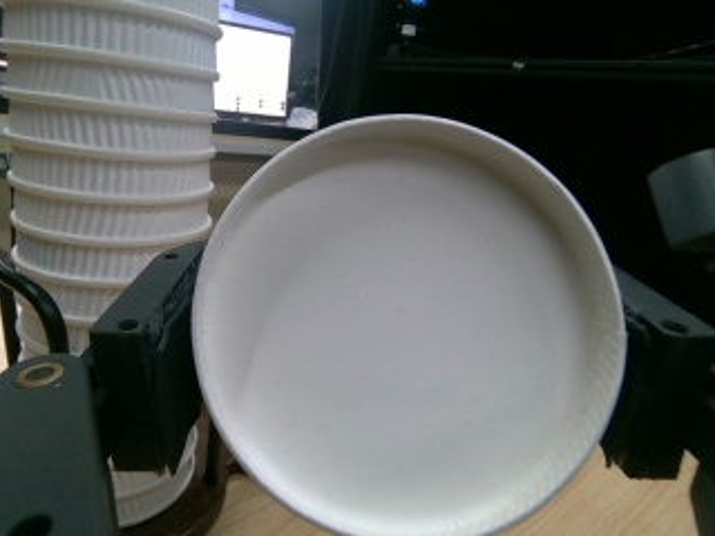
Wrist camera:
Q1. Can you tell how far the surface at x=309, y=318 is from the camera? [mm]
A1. 82 millimetres

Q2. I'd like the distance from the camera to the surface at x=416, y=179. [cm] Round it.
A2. 8 centimetres

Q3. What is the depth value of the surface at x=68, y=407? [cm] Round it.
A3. 6 centimetres

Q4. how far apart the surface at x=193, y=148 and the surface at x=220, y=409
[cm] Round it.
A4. 13 centimetres

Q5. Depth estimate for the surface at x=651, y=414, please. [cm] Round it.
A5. 8 centimetres

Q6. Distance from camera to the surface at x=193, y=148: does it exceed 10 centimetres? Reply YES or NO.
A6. YES

